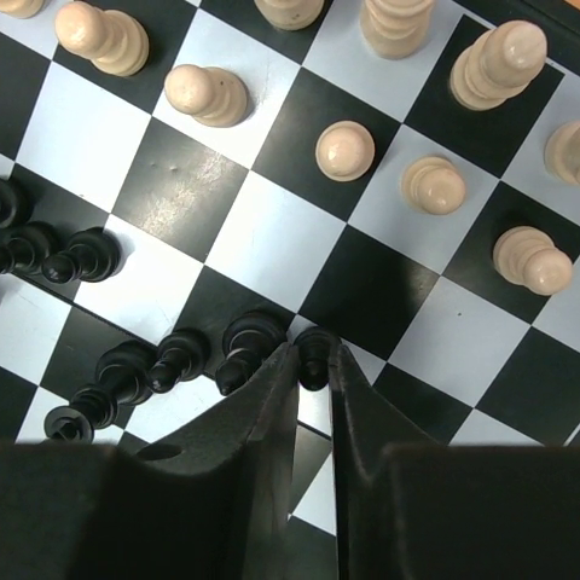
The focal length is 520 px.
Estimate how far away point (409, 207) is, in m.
0.149
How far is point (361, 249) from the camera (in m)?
0.152
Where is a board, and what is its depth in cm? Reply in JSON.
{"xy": [494, 359], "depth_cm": 15.9}
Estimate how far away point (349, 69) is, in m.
0.140
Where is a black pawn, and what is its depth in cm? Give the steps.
Pixel: (85, 262)
Edges: (66, 244), (99, 280)
Apparent span = sqrt((99 - 66)^2 + (280 - 244)^2) = 49 px
Real span ≈ 1.4 cm
Distance from the camera = focal length * real span / apparent span = 520 * 1.4 / 49 = 14.9 cm
